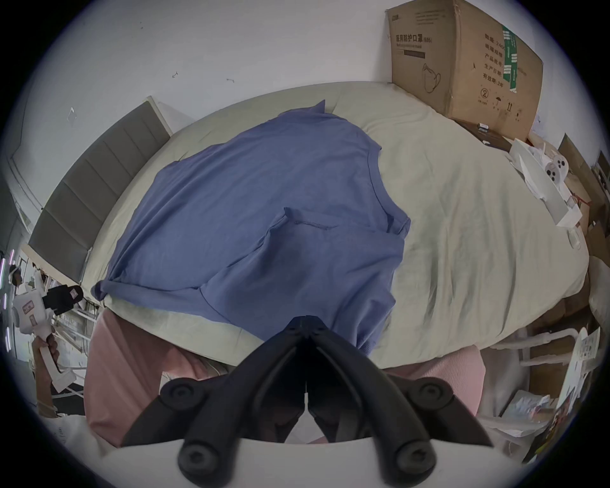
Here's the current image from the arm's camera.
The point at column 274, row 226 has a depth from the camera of 0.230m.
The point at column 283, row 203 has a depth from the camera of 0.255m.
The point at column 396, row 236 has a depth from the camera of 0.194m.
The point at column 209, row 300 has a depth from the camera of 0.193m.
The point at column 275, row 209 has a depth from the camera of 0.252m.
